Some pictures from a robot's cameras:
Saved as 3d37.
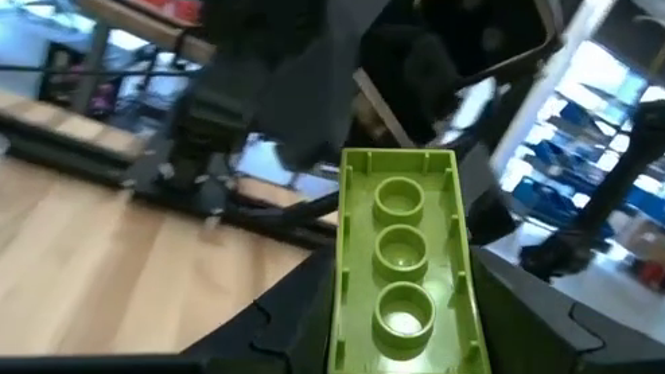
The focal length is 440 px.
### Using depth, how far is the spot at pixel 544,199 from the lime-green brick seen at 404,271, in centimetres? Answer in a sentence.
The Euclidean distance from the spot at pixel 544,199 to the lime-green brick seen at 404,271 measures 460.3cm.

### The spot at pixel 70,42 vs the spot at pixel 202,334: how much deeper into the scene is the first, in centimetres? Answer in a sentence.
The range offset of the spot at pixel 70,42 beyond the spot at pixel 202,334 is 175.5cm.

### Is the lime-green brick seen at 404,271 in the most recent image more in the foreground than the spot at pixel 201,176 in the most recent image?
yes

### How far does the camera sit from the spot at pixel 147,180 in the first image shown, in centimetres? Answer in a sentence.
The range from the camera to the spot at pixel 147,180 in the first image shown is 56.1cm.

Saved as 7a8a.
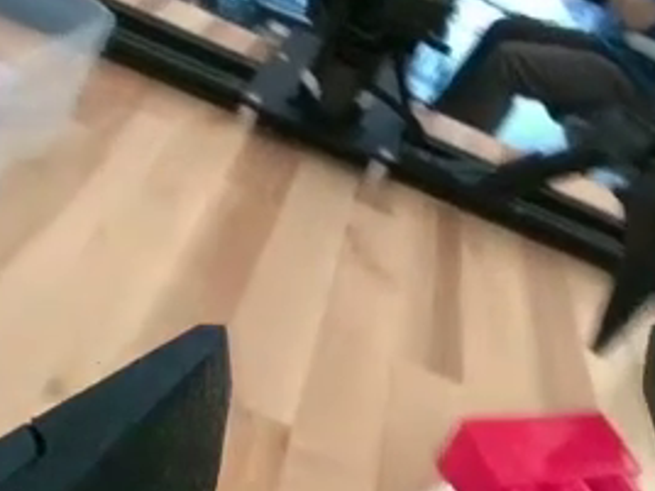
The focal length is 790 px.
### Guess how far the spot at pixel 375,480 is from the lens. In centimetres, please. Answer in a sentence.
The camera sees the spot at pixel 375,480 at a depth of 36.2cm.

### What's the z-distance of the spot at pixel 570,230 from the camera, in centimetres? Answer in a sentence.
The camera sees the spot at pixel 570,230 at a depth of 62.7cm.

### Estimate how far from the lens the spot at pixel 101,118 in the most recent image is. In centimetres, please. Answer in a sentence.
The distance from the camera to the spot at pixel 101,118 in the most recent image comes out to 53.6cm.

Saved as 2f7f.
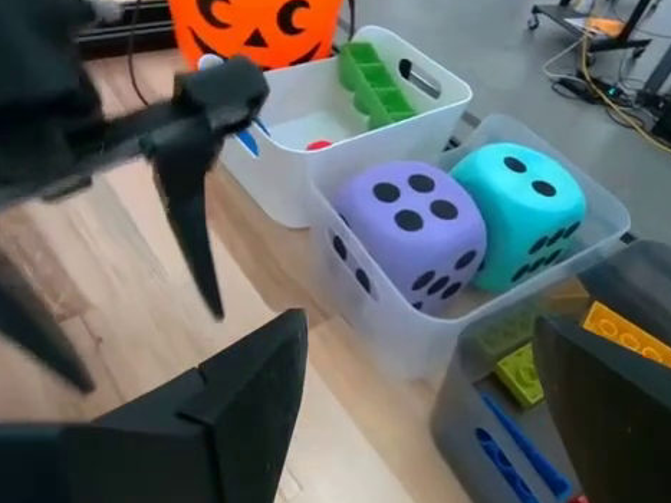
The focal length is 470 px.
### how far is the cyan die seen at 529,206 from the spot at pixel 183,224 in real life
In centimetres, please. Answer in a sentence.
The distance of the spot at pixel 183,224 from the cyan die seen at 529,206 is about 20.7cm.

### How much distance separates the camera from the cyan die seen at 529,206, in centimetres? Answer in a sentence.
From where the picture was taken, the cyan die seen at 529,206 is about 28.9cm away.

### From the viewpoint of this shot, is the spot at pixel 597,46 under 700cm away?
yes

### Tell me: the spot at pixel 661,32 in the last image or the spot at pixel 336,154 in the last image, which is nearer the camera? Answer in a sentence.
The spot at pixel 661,32 in the last image and the spot at pixel 336,154 in the last image differ in depth, and the closer of them is the spot at pixel 336,154 in the last image.

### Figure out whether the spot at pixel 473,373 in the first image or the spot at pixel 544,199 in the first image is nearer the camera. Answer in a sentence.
Comparing the spot at pixel 544,199 in the first image and the spot at pixel 473,373 in the first image, the smaller distance from the camera belongs to the spot at pixel 473,373 in the first image.

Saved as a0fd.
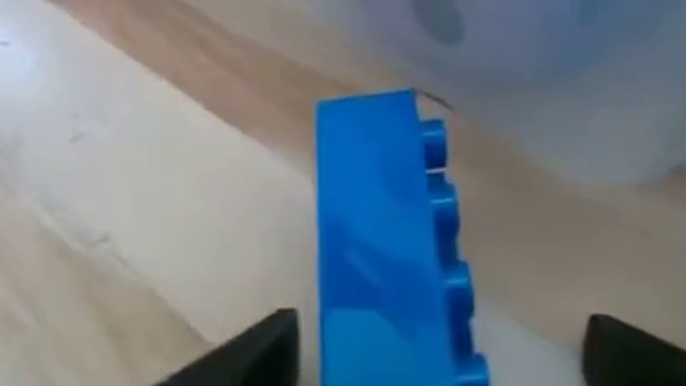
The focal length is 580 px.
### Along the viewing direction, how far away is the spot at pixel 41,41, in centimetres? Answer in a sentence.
In this image, the depth of the spot at pixel 41,41 is roughly 19.4cm.

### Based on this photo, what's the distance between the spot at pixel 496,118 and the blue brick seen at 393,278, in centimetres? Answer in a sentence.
From the spot at pixel 496,118 to the blue brick seen at 393,278 it is 6.9cm.

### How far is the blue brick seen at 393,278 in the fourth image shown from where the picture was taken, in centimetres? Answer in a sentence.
From the look of it, the blue brick seen at 393,278 in the fourth image shown is 8.5cm from the camera.

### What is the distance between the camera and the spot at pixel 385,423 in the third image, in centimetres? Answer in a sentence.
The estimated depth of the spot at pixel 385,423 in the third image from the camera is 27.5cm.

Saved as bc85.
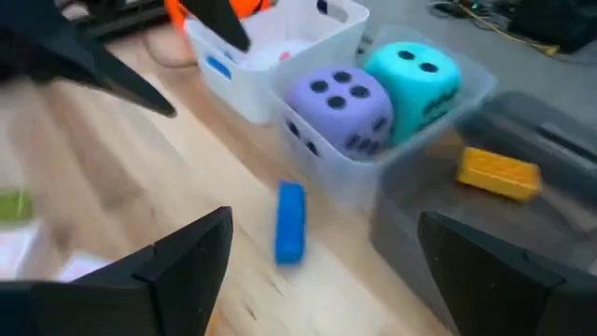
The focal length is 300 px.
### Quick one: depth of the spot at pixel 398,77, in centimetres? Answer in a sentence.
The camera sees the spot at pixel 398,77 at a depth of 28.4cm.

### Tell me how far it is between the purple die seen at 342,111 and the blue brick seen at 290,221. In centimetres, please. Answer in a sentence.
The distance of the purple die seen at 342,111 from the blue brick seen at 290,221 is about 10.0cm.

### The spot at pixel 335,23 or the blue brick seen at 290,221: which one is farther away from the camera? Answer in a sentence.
Ranking the spot at pixel 335,23 and the blue brick seen at 290,221 by depth, the farther comes out as the spot at pixel 335,23.

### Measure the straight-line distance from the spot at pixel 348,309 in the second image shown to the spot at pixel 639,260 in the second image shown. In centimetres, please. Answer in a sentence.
The spot at pixel 639,260 in the second image shown lies at a distance from the spot at pixel 348,309 in the second image shown of about 17.5cm.

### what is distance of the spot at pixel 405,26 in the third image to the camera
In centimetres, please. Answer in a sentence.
The photo places the spot at pixel 405,26 in the third image at a depth of 285.5cm.

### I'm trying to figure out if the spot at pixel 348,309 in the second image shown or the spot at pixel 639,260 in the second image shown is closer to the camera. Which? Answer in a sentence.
Between the spot at pixel 348,309 in the second image shown and the spot at pixel 639,260 in the second image shown, the one closer to the camera is the spot at pixel 639,260 in the second image shown.

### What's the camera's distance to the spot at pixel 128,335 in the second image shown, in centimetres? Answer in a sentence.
The estimated depth of the spot at pixel 128,335 in the second image shown from the camera is 37.9cm.

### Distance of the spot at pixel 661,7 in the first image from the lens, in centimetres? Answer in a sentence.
Relative to the camera, the spot at pixel 661,7 in the first image sits at a depth of 383.0cm.

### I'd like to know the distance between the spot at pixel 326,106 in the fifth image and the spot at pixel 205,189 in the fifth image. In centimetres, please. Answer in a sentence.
The direct distance between the spot at pixel 326,106 in the fifth image and the spot at pixel 205,189 in the fifth image works out to 14.4cm.

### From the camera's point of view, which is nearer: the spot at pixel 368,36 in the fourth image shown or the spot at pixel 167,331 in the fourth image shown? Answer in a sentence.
Of the spot at pixel 368,36 in the fourth image shown and the spot at pixel 167,331 in the fourth image shown, the shallower in depth is the spot at pixel 167,331 in the fourth image shown.

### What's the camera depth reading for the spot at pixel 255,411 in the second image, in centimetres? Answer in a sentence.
The spot at pixel 255,411 in the second image appears at a camera distance of 37.0cm.

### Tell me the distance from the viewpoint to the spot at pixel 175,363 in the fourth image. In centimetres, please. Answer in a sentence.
Looking through the camera, the spot at pixel 175,363 in the fourth image is about 11.8cm away.

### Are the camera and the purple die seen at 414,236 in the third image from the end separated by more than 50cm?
no

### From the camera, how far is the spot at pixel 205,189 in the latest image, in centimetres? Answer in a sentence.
Looking through the camera, the spot at pixel 205,189 in the latest image is about 30.3cm away.

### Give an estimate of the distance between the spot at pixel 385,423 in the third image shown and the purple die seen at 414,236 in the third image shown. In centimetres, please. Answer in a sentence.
Taking depth into account, the spot at pixel 385,423 in the third image shown and the purple die seen at 414,236 in the third image shown are 11.2cm apart.

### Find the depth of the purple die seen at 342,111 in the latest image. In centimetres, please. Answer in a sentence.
From the look of it, the purple die seen at 342,111 in the latest image is 25.2cm from the camera.

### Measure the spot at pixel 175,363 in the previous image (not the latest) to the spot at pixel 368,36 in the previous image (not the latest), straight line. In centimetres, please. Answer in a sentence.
The spot at pixel 175,363 in the previous image (not the latest) and the spot at pixel 368,36 in the previous image (not the latest) are 10.0cm apart.

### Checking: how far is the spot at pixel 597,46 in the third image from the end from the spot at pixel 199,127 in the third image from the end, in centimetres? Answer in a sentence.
The segment joining the spot at pixel 597,46 in the third image from the end and the spot at pixel 199,127 in the third image from the end has a length of 322.0cm.

